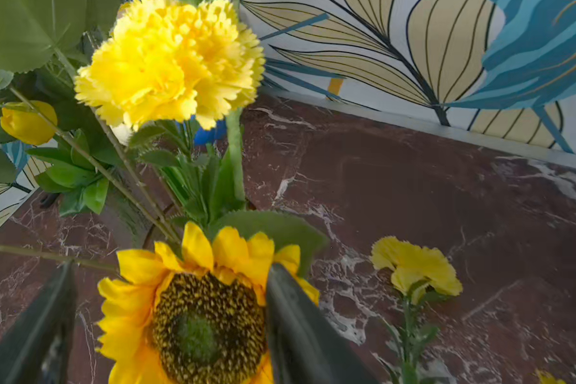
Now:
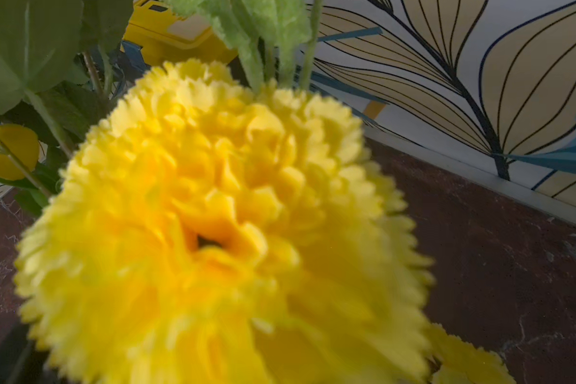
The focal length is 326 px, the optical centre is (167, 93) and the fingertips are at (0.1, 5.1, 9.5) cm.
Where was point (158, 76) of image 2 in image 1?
[136, 3]
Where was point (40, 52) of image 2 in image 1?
[62, 23]
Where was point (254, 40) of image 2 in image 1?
out of view
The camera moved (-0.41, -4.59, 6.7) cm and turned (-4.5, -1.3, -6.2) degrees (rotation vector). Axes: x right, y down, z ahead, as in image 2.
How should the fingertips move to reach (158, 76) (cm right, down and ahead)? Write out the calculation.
Same point in image 1: (136, 3)
Lens distortion: small, but non-square pixels can throw off triangulation
Estimated depth ≈ 7.7 cm
Right of the camera = (x − centre x) × depth / focal length = (158 − 167) × 7.7 / 326 = -0.2 cm
Down from the camera = (y − centre y) × depth / focal length = (76 − 93) × 7.7 / 326 = -0.4 cm
From the fingertips = (right, down, depth) − fingertips = (-0.2, -0.4, 7.7) − (0.1, 5.1, 9.5) = (-0.3, -5.5, -1.8) cm
Between the fingers? no
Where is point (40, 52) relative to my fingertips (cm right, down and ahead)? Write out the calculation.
Same point in image 1: (62, 23)
Lens distortion: small
Without the rotation = (62, 23) rotated by (4.5, 1.3, 6.2) degrees = (78, -14)
Parallax in y = -14 − 52 = -66 px
Pixels from centre = -14 − 93 = -107 px
Depth = (focal length × move down − pixels from centre × move ahead) / parallax = (326 × (-4.59) − (-107) × 6.7) / (-66) = (-1496.34 − (-716.9)) / (-66) = -779.44 / (-66) = 11.8 cm
Right of the camera = (x − centre x) × depth / focal length = (40 − 167) × 11.8 / 326 = -4.6 cm
Down from the camera = (y − centre y) × depth / focal length = (52 − 93) × 11.8 / 326 = -1.5 cm
From the fingertips = (right, down, depth) − fingertips = (-4.6, -1.5, 11.8) − (0.1, 5.1, 9.5) = (-4.7, -6.6, 2.3) cm
Between the fingers? no
